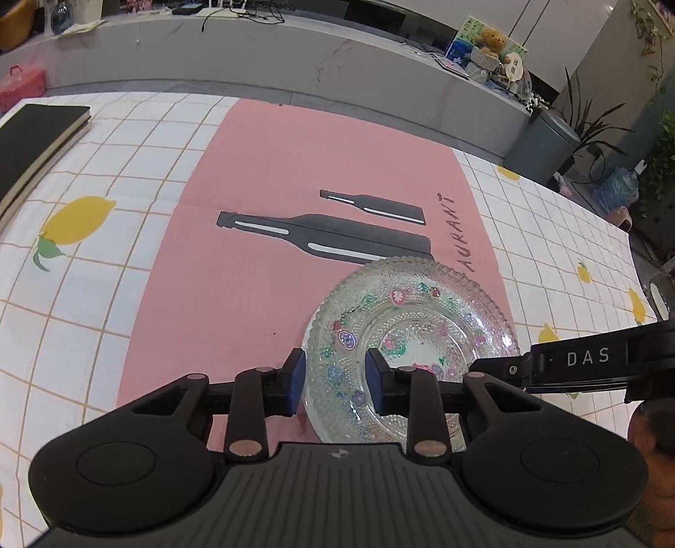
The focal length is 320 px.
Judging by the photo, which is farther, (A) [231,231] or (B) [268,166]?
(B) [268,166]

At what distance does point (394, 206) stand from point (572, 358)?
0.705ft

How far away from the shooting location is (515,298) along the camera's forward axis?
0.902 ft

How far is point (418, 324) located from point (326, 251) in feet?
0.282

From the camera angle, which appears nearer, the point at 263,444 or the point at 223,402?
the point at 263,444

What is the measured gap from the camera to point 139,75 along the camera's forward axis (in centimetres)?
96.4

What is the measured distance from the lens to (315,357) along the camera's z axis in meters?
0.170

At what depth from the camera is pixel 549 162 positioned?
118.5 cm

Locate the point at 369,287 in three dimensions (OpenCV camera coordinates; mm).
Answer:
(20, 4, 203)

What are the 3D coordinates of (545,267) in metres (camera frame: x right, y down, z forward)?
(0.249, -0.018, 0.322)

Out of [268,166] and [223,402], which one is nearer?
[223,402]

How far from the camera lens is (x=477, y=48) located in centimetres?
107.3

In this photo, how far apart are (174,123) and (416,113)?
1270 millimetres

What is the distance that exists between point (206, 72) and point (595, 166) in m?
2.577

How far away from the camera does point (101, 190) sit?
0.674 feet

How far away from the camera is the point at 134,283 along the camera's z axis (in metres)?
0.179

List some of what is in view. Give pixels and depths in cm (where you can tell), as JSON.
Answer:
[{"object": "drinking glass", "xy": [662, 291]}, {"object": "clear glass plate", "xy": [422, 312]}, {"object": "black notebook", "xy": [38, 135]}, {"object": "pink placemat", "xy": [253, 274], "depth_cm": 20.9}, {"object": "grey counter", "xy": [295, 55], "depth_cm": 102.4}, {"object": "grey bin", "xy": [544, 143], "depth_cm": 113.4}]

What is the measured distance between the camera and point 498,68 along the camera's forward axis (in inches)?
44.45
